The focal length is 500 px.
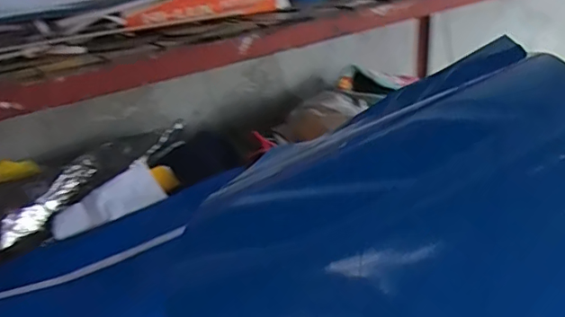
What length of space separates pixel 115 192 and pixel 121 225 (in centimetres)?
7.1

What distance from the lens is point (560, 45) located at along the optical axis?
162.4 centimetres

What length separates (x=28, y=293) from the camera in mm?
650

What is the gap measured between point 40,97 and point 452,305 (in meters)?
0.359

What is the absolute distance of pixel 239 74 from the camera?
3.406 ft

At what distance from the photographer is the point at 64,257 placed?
69.7 centimetres

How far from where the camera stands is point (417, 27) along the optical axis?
46.63 inches

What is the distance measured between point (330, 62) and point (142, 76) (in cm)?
75.9

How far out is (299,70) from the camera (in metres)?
1.143

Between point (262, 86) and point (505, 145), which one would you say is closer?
point (505, 145)

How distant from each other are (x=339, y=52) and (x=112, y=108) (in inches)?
20.95

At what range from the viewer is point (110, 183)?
0.787 m

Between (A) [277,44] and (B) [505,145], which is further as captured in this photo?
(A) [277,44]

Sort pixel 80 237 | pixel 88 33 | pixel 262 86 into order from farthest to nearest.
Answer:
1. pixel 262 86
2. pixel 80 237
3. pixel 88 33

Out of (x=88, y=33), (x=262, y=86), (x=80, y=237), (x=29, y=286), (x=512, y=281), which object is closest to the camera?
(x=512, y=281)

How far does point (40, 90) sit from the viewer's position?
42.1 centimetres

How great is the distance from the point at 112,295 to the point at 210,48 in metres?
0.419

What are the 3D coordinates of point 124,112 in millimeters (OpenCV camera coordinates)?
(-306, -89, 966)

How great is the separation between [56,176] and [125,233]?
173mm

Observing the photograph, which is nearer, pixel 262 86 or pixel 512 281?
pixel 512 281

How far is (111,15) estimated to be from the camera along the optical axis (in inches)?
20.10

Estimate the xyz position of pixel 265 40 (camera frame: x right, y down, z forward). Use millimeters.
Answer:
(-18, -123, 523)

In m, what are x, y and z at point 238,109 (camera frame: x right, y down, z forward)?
(-0.098, -0.111, 1.116)
